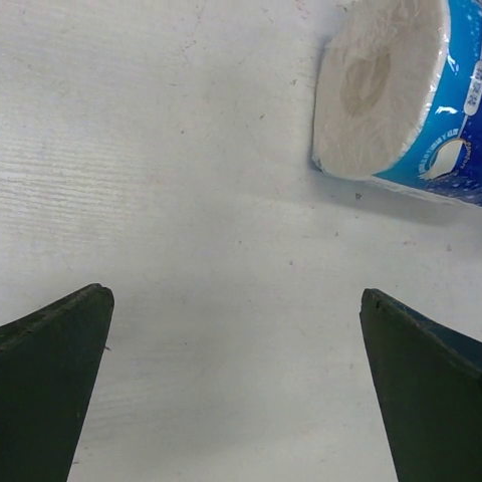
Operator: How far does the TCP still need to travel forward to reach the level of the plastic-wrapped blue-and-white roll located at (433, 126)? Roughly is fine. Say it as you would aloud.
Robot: Nine centimetres.
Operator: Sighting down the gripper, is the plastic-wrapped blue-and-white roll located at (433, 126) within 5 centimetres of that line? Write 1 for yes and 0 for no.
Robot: 0
